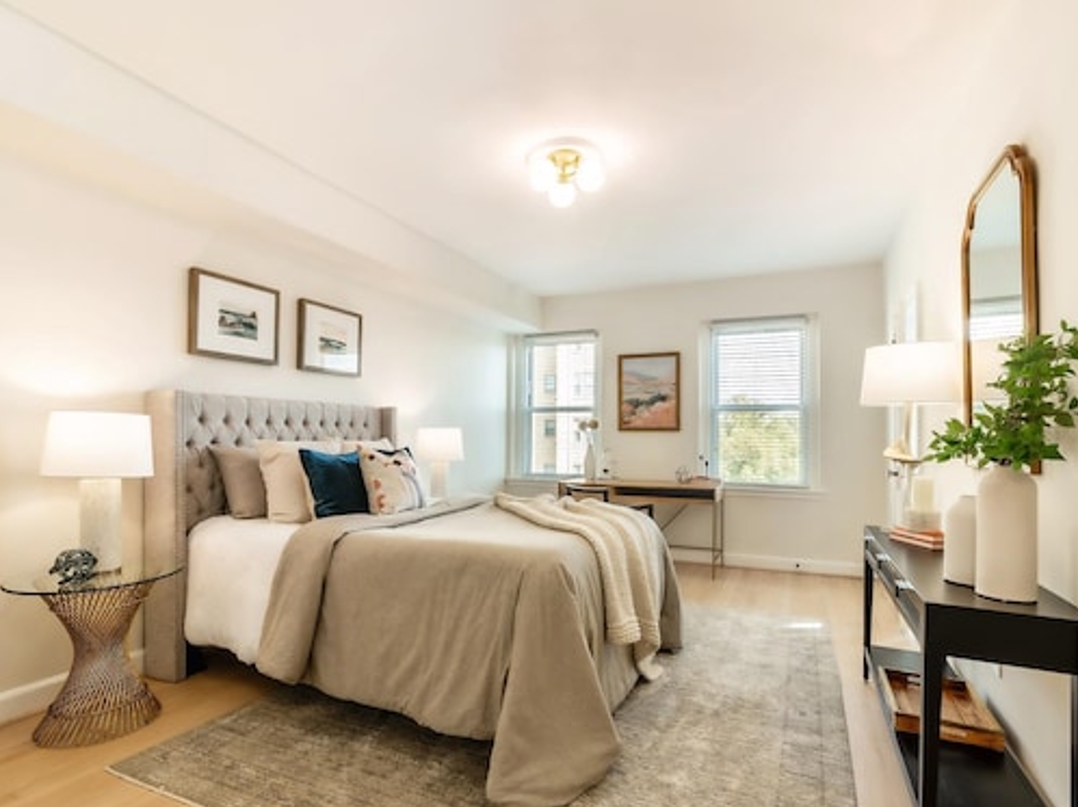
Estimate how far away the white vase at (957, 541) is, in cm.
172.1
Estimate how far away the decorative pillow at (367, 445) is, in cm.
367.9
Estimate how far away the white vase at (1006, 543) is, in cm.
149.3
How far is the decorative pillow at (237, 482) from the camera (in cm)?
307.0
